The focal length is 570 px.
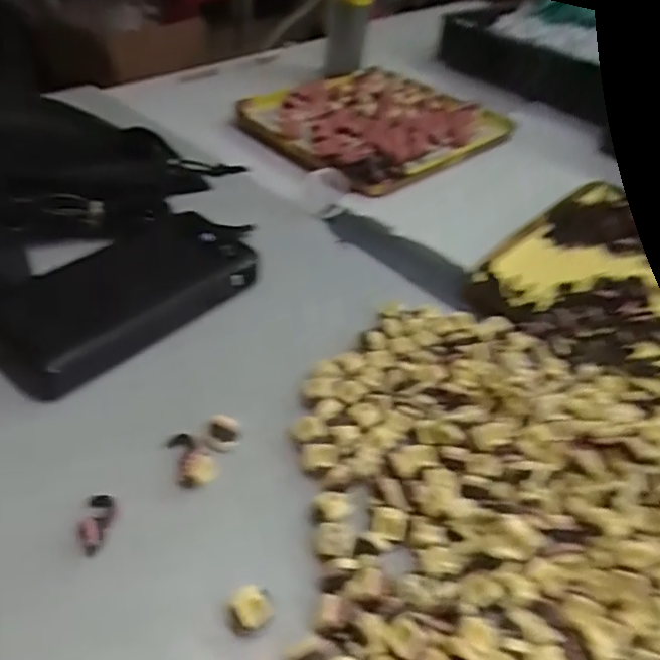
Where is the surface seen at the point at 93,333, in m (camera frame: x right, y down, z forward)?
(-0.126, 0.002, 0.305)

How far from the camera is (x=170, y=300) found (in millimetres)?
338

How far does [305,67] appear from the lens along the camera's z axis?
793mm

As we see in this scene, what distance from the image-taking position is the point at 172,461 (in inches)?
11.09

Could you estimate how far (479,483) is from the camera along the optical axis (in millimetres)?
281

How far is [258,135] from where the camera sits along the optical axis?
0.558 meters

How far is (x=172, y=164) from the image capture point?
0.469 m

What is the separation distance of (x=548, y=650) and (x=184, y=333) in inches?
9.71

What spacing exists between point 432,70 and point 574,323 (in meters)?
0.529

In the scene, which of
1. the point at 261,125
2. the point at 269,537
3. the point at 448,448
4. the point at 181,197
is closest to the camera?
the point at 269,537

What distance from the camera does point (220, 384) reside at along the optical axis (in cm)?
34.3

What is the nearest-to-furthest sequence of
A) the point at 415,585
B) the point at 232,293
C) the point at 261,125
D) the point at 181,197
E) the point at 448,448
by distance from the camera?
the point at 415,585 < the point at 448,448 < the point at 232,293 < the point at 181,197 < the point at 261,125

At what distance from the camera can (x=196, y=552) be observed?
25.5 cm

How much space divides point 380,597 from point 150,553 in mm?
102

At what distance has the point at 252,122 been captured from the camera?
1.794 ft

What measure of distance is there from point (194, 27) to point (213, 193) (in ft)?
7.062

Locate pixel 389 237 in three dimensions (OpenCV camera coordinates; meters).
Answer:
(0.047, -0.072, 0.446)

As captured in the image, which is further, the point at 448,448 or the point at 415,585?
the point at 448,448

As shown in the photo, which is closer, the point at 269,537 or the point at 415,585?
the point at 415,585

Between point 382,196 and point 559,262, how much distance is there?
6.12 inches

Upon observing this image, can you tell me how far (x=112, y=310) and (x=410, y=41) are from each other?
0.850 metres

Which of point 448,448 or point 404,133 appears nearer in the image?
point 448,448

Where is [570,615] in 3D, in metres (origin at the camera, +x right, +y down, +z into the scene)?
(0.100, 0.119, 0.238)
